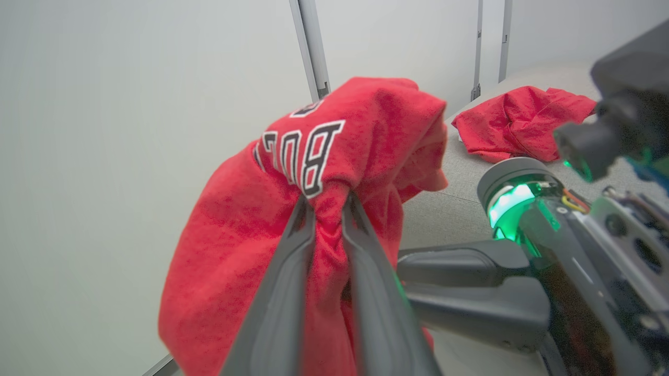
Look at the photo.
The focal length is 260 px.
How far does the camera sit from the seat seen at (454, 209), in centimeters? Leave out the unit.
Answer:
43.0
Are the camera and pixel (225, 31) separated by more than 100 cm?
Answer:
no
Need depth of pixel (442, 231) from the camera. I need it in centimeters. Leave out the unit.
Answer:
45.0
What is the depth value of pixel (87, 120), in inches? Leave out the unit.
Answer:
15.3
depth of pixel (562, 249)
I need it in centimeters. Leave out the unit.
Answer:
9.2
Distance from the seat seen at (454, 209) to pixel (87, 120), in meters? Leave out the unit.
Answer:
0.617
